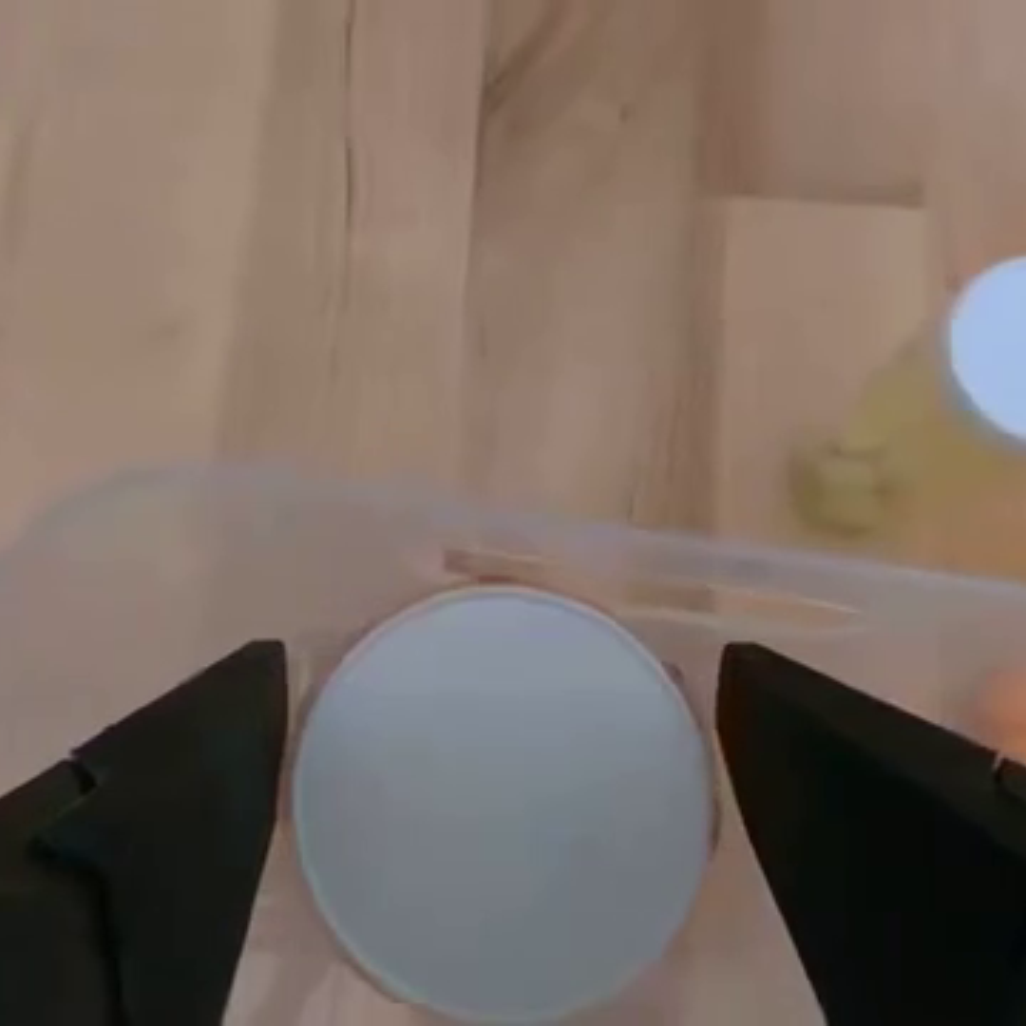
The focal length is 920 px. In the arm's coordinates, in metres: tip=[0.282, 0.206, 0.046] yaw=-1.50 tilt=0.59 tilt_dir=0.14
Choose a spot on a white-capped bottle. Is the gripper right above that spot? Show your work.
White-capped bottle: pixel (500, 790)
Where the gripper would land: (517, 673)
Error right in the image ≈ -0.003 m
Error up in the image ≈ -0.013 m
Image right, in the arm's axes = (cos(yaw), sin(yaw)) = (cos(-1.50), sin(-1.50)) = (0.071, -0.997)
Image up, in the arm's axes = (-sin(yaw), cos(yaw)) = (0.997, 0.071)
Move = error right * image right + error up * image up = -0.003 * (0.071, -0.997) + (-0.013) * (0.997, 0.071) = (-0.013, 0.002) m
Target = tip + move = (0.282, 0.206) + (-0.013, 0.002) = (0.269, 0.208) m
Distance to move = sqrt((-0.013)^2 + 0.002^2) = 0.013 m
Lined up (within 0.02 m)? 0.013 < 0.02, so yes
